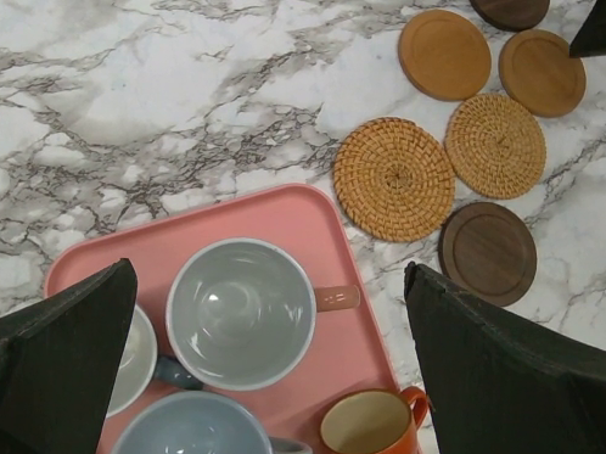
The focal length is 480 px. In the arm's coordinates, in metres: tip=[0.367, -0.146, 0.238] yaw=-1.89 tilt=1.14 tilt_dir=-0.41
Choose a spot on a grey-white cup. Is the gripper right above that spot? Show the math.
Grey-white cup: at (195, 447)
Going straight down, the gripper lands at: (228, 310)
Gap right in the picture ≈ -0.018 m
Gap up in the picture ≈ -0.084 m
Picture right, in the arm's axes = (cos(yaw), sin(yaw)) = (cos(-1.89), sin(-1.89)) = (-0.314, -0.949)
Picture up, in the arm's axes = (-sin(yaw), cos(yaw)) = (0.949, -0.314)
Move = gap right * picture right + gap up * picture up = -0.018 * (-0.314, -0.949) + (-0.084) * (0.949, -0.314) = (-0.074, 0.043) m
Target = tip + move = (0.367, -0.146) + (-0.074, 0.043) = (0.293, -0.103) m
Length of the move = sqrt((-0.074)^2 + 0.043^2) = 0.086 m
Lined up (within 0.02 m)? 0.086 >= 0.02, so no
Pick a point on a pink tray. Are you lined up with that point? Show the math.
Pink tray: at (292, 216)
Going straight down, the gripper lands at: (228, 310)
Gap right in the picture ≈ 0.051 m
Gap up in the picture ≈ 0.076 m
Picture right, in the arm's axes = (cos(yaw), sin(yaw)) = (cos(-1.89), sin(-1.89)) = (-0.314, -0.949)
Picture up, in the arm's axes = (-sin(yaw), cos(yaw)) = (0.949, -0.314)
Move = gap right * picture right + gap up * picture up = 0.051 * (-0.314, -0.949) + 0.076 * (0.949, -0.314) = (0.056, -0.072) m
Target = tip + move = (0.367, -0.146) + (0.056, -0.072) = (0.423, -0.218) m
Length of the move = sqrt(0.056^2 + (-0.072)^2) = 0.091 m
Lined up (within 0.02 m)? 0.091 >= 0.02, so no
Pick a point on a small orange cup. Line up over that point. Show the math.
Small orange cup: at (371, 425)
Going straight down, the gripper lands at: (228, 310)
Gap right in the picture ≈ 0.102 m
Gap up in the picture ≈ -0.076 m
Picture right, in the arm's axes = (cos(yaw), sin(yaw)) = (cos(-1.89), sin(-1.89)) = (-0.314, -0.949)
Picture up, in the arm's axes = (-sin(yaw), cos(yaw)) = (0.949, -0.314)
Move = gap right * picture right + gap up * picture up = 0.102 * (-0.314, -0.949) + (-0.076) * (0.949, -0.314) = (-0.104, -0.073) m
Target = tip + move = (0.367, -0.146) + (-0.104, -0.073) = (0.263, -0.219) m
Length of the move = sqrt((-0.104)^2 + (-0.073)^2) = 0.127 m
Lined up to begin with (within 0.02 m)? 0.127 >= 0.02, so no
